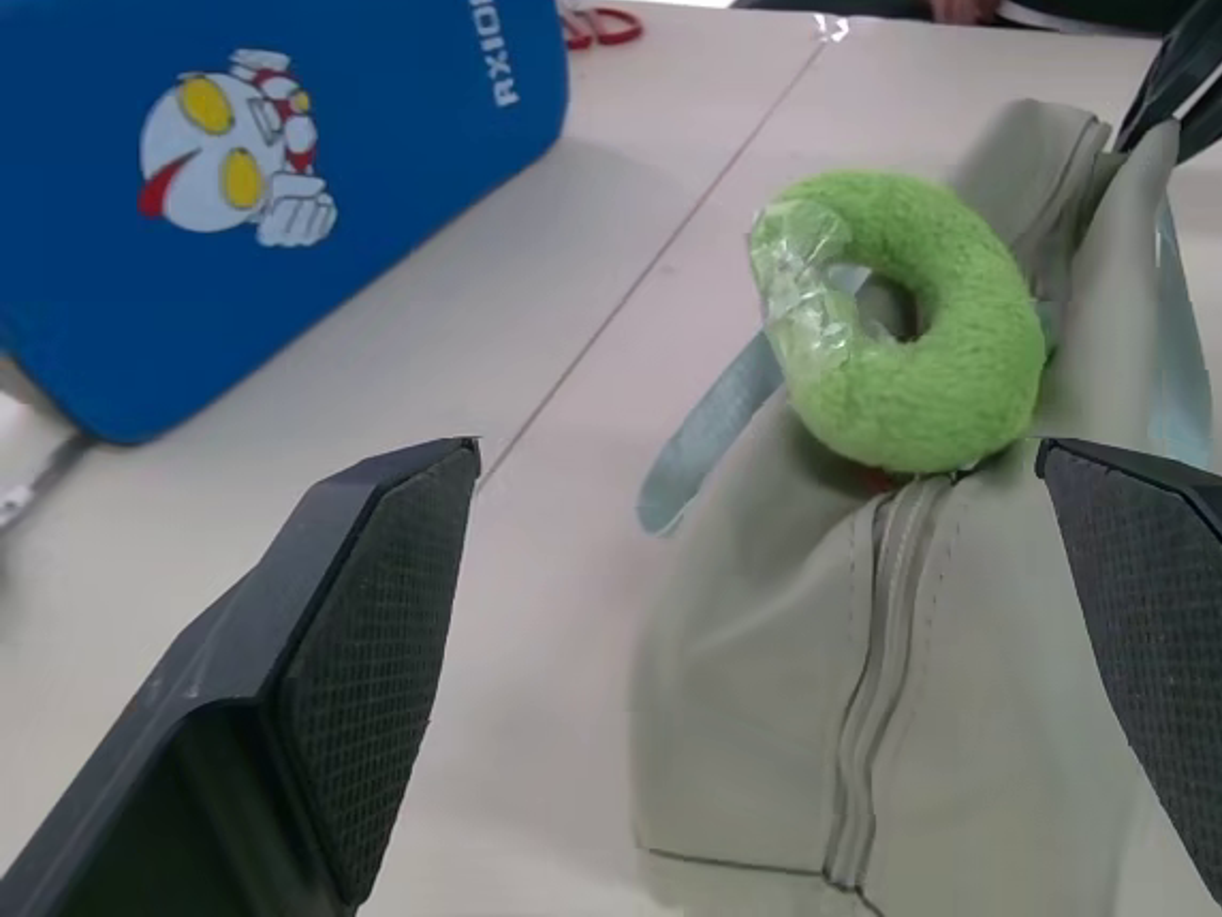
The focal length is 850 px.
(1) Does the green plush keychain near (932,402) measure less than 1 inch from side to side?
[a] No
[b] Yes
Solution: [a]
